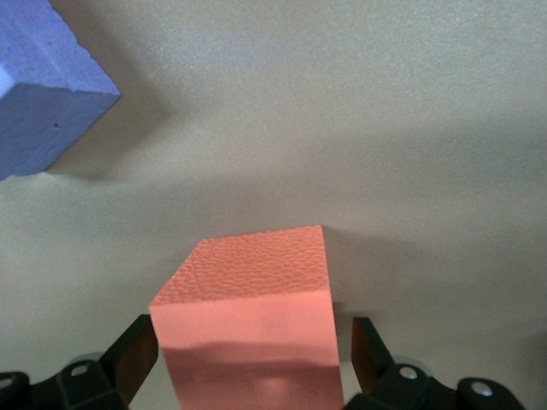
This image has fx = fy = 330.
If this photo were rotated 180 degrees, which would then sit nearer the top edge, the purple block at (55, 91) or the pink block at (244, 320)?
The pink block
Scanning the image column by column from left to right, which do you reach first, the pink block at (244, 320) or the purple block at (55, 91)?
The purple block
If your gaze crosses the photo side to side and lands on the purple block at (55, 91) later than the pink block at (244, 320), which edge is it heading toward, right or left?
Left
If this photo were rotated 180 degrees, which would then sit nearer the bottom edge, the purple block at (55, 91) or the pink block at (244, 320)?
The purple block
